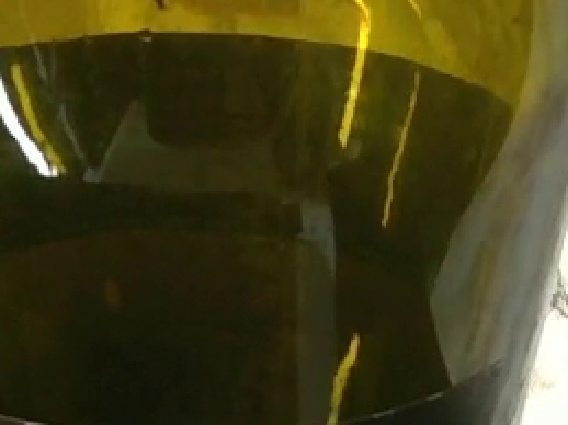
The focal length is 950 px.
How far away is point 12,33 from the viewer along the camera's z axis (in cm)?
7.0

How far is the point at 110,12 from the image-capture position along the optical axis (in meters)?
0.070

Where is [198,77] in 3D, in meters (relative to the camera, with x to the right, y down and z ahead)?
(-0.006, -0.010, 0.071)

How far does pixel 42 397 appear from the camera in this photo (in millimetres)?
70

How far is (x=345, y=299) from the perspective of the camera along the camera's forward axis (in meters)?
0.074

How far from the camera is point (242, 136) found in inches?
2.82

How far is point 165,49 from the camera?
0.070m

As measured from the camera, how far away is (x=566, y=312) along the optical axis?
1.211ft

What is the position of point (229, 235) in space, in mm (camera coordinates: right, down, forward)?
(-4, 2, 71)

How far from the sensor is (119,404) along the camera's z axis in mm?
70

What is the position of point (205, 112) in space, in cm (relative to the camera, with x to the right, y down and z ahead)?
(-0.6, -0.7, 7.1)

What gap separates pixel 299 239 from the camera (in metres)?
0.073

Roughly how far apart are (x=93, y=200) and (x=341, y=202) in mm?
19

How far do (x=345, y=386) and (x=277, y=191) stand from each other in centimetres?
1.6
